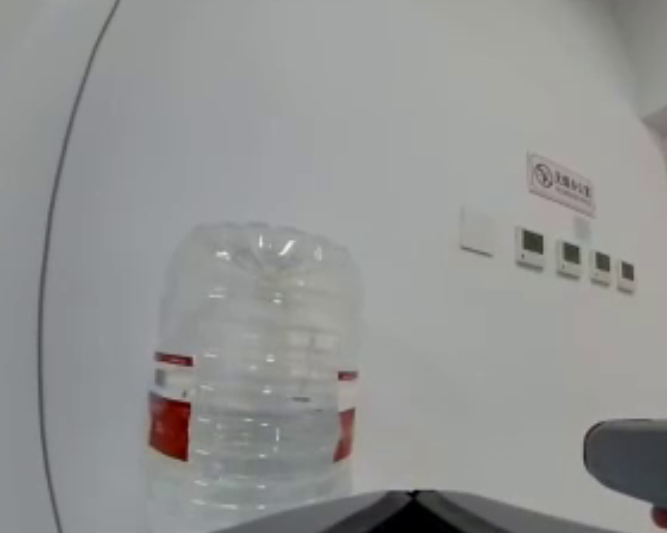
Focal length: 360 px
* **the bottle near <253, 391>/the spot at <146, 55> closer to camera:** The bottle near <253, 391>.
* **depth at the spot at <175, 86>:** 64.4 cm.
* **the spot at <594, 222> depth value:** 85.1 cm.
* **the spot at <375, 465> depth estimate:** 58.1 cm.
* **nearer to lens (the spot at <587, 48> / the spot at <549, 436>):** The spot at <549, 436>.
